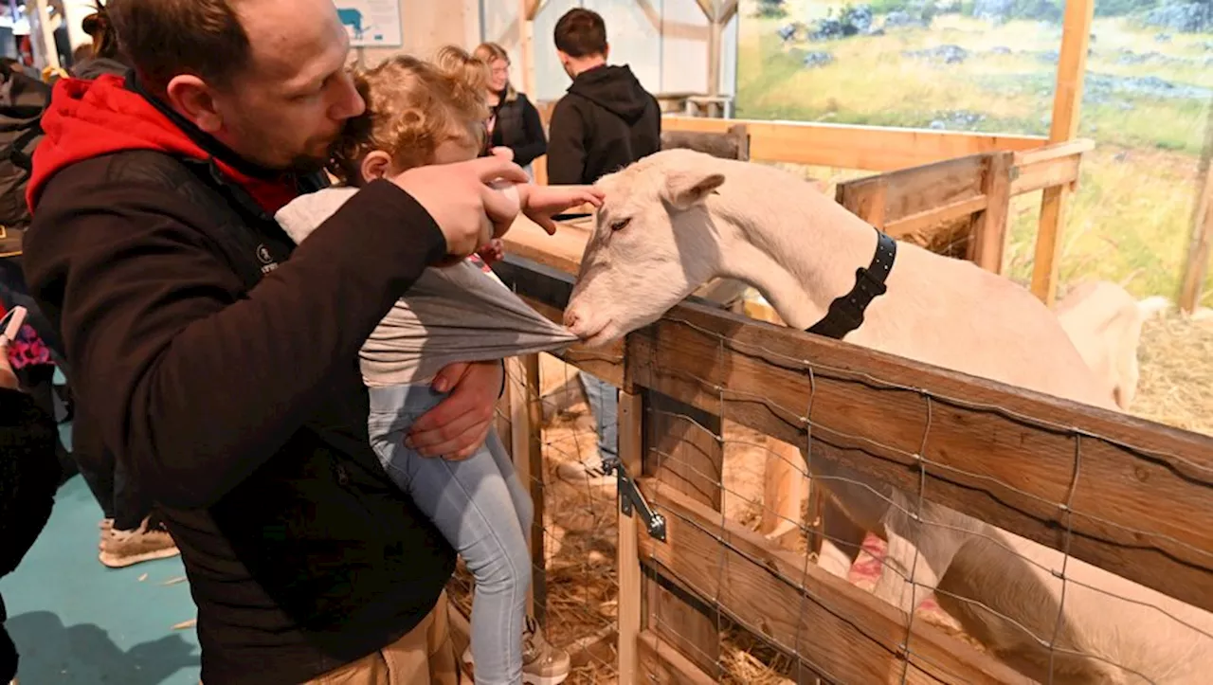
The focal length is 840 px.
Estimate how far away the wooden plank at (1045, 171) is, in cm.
464.8
